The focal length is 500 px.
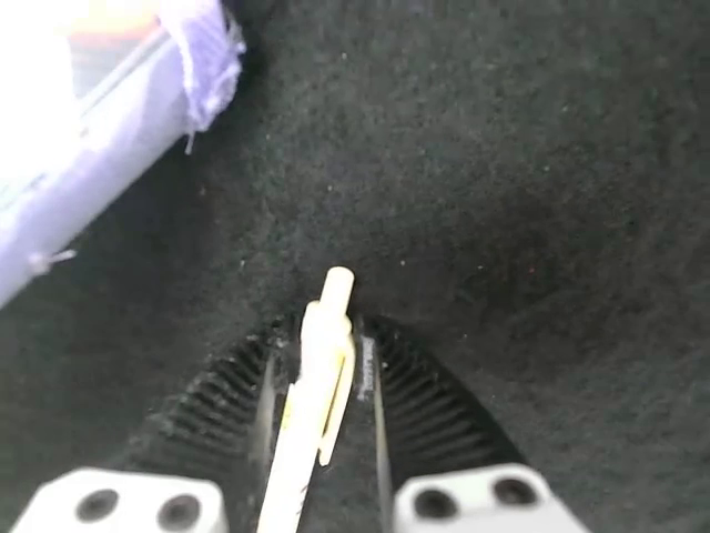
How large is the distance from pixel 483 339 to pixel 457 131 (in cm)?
5.6

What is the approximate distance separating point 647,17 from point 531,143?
3.2 cm

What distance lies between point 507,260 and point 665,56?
53 mm

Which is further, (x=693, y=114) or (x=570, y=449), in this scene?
(x=570, y=449)

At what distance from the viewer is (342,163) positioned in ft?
0.39

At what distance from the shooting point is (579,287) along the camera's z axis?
126 millimetres

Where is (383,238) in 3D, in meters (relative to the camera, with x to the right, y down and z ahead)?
(0.009, -0.006, 0.126)

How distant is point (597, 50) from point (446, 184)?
40mm

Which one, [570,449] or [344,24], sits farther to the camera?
[570,449]

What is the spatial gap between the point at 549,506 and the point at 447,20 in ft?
0.30

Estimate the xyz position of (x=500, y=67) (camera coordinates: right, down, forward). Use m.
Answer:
(0.032, -0.041, 0.106)

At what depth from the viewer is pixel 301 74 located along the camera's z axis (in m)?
0.11

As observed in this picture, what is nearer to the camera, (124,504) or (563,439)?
(124,504)

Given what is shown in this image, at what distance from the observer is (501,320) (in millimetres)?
132

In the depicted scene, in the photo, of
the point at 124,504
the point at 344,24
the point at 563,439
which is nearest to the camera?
the point at 124,504

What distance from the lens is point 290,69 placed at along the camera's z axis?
0.11 m

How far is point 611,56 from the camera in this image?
0.339ft

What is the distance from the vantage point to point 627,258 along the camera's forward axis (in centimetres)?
12.2

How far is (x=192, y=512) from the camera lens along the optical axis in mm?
79

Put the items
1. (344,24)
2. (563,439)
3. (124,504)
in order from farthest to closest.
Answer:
(563,439) → (344,24) → (124,504)

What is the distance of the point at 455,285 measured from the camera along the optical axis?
12.9 cm

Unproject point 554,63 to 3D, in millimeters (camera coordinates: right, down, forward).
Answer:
(43, -41, 105)

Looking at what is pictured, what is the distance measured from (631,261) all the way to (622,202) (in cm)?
1.6
